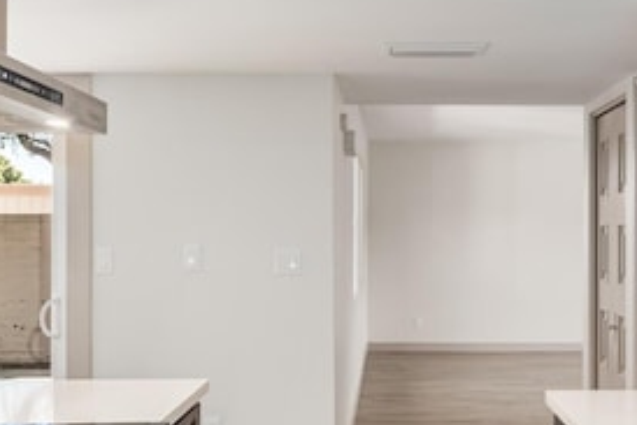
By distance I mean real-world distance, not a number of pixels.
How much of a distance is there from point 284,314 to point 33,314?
3.88 ft

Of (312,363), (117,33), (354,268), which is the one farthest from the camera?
(354,268)

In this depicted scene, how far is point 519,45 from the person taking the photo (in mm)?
2910

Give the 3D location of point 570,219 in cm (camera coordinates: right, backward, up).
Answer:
(289, -826, -8)

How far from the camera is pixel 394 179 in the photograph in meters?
8.39

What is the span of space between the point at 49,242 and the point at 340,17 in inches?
75.3

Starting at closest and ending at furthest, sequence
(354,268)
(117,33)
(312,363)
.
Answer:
(117,33), (312,363), (354,268)

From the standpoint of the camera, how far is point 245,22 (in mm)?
2631

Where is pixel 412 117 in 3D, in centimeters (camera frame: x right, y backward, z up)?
(85, -659, 84)

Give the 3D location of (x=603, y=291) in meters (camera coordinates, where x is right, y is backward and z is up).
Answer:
(1.65, -4.16, -0.46)

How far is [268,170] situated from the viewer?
356 centimetres

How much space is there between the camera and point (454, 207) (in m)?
8.33

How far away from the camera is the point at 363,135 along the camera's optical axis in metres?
7.28

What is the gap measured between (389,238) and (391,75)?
491 centimetres

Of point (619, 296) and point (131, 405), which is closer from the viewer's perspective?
point (131, 405)

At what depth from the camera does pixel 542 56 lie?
123 inches

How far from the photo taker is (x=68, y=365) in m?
3.61

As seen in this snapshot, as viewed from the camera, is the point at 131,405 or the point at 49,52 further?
the point at 49,52

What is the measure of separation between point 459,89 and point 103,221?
1.91 m

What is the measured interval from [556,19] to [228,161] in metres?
1.67

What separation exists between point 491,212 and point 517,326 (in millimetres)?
1320

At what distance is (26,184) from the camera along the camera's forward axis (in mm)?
3675

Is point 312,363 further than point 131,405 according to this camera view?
Yes
